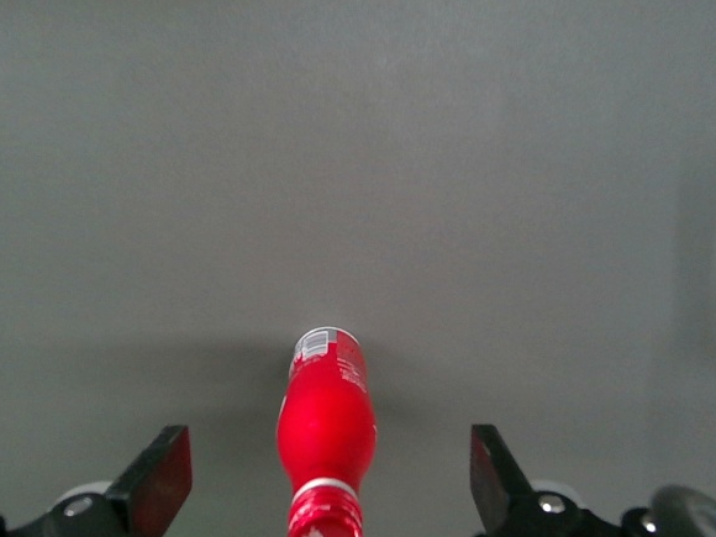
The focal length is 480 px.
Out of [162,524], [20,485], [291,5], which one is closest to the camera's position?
[162,524]

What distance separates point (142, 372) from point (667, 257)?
0.368m

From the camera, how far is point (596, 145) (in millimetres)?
306

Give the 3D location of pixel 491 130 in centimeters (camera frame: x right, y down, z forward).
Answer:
(8.5, -8.7, 30.0)

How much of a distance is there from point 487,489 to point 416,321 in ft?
0.677

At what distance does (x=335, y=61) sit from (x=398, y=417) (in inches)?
9.52

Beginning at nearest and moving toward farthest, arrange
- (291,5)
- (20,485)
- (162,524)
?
(162,524)
(291,5)
(20,485)

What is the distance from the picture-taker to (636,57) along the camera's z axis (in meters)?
0.297

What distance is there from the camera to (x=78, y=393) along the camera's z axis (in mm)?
322

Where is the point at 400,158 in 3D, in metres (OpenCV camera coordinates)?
(0.027, -0.069, 0.301)

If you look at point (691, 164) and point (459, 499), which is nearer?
point (691, 164)

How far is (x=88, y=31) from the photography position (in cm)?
27.6

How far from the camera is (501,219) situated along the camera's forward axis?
1.026 feet

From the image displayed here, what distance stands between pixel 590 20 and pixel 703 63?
8.0cm

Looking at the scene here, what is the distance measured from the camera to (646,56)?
29.7 centimetres

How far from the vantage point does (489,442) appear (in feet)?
0.405

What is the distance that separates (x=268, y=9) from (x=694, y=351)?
0.366 meters

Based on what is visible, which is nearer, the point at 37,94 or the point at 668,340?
the point at 37,94

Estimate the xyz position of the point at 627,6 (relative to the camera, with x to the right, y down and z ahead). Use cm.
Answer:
(16.5, -16.1, 29.0)

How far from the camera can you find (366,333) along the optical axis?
323 mm

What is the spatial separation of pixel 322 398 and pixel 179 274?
145mm

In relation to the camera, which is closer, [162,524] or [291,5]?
[162,524]

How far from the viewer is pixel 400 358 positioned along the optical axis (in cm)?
32.8
